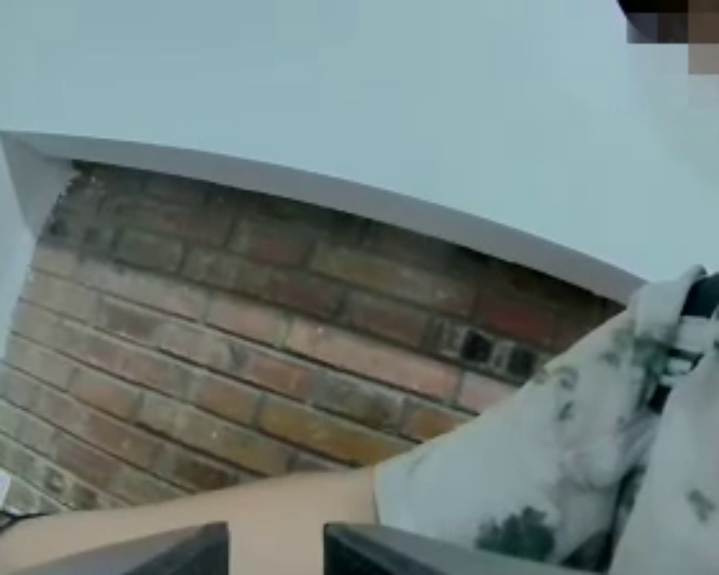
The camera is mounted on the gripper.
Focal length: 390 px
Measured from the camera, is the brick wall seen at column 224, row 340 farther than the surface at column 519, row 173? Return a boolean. true
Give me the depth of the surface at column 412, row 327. roughly 20.9 inches
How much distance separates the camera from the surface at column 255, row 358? roughly 20.1 inches
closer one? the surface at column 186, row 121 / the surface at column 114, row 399 the surface at column 186, row 121
